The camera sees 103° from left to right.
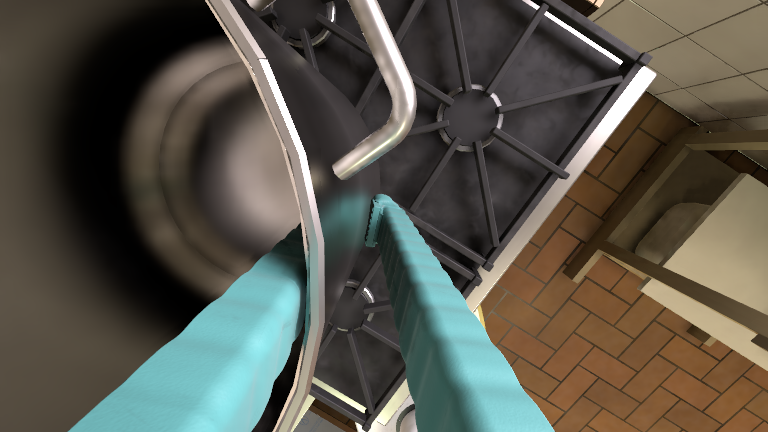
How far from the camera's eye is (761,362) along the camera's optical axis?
1.041m

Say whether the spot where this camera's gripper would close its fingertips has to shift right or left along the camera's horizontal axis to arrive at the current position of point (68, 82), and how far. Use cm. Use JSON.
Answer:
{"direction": "left", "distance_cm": 26.2}

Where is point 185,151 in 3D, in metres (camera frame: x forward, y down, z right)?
(0.416, -0.087, -0.269)

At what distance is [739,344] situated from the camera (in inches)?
40.76

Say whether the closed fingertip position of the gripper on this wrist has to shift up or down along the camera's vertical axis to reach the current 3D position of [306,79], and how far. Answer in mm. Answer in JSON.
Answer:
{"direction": "up", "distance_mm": 75}

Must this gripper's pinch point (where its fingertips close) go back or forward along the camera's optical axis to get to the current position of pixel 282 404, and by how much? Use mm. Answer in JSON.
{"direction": "back", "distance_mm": 152}

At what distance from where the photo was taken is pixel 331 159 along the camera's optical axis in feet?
0.505

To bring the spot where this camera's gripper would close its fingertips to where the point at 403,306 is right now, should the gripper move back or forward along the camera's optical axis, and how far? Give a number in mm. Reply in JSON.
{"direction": "back", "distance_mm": 159}

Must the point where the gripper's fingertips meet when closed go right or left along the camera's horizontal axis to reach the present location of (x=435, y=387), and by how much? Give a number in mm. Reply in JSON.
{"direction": "right", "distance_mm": 34}

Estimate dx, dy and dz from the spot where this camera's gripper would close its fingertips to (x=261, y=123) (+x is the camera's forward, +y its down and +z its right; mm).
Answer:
(99, -121, -141)

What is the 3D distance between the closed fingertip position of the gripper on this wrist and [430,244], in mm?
253

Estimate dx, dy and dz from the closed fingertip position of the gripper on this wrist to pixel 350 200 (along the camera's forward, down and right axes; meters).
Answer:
(-0.115, -0.010, -0.001)

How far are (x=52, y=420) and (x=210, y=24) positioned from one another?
32.7cm

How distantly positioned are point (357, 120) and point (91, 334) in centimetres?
31.6

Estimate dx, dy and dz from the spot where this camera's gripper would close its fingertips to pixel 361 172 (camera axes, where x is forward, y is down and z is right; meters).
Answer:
(-0.061, -0.035, 0.001)

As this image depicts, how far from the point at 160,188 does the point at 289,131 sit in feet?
1.415

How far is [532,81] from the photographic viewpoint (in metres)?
0.463

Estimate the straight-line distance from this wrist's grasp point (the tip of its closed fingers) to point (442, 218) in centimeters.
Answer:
24.6

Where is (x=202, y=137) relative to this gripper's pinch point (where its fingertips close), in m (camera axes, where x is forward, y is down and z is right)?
(0.108, -0.105, -0.223)

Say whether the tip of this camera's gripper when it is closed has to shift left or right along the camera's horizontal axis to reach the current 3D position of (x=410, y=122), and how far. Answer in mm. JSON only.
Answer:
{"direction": "right", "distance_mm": 30}
